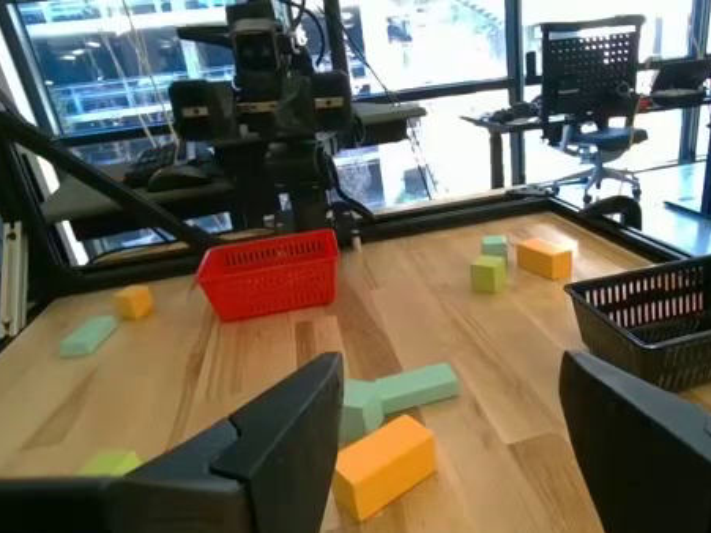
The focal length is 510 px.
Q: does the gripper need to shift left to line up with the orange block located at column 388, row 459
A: yep
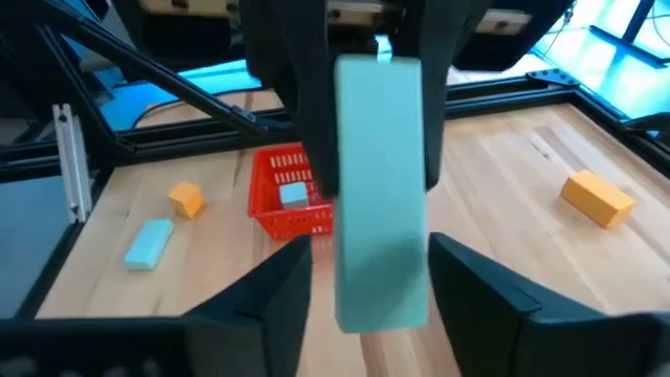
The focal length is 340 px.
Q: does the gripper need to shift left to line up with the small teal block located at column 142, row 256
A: yep
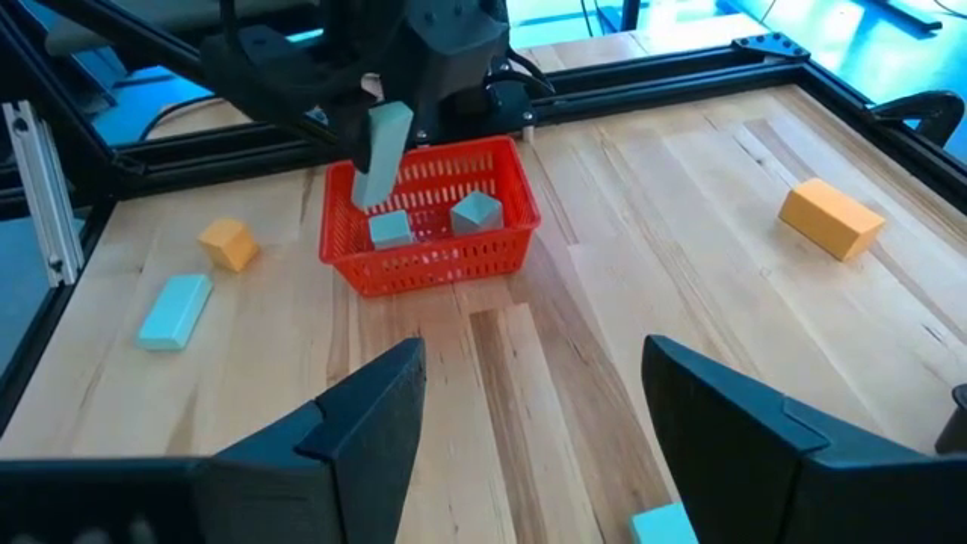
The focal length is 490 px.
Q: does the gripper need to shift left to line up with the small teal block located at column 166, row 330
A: yep
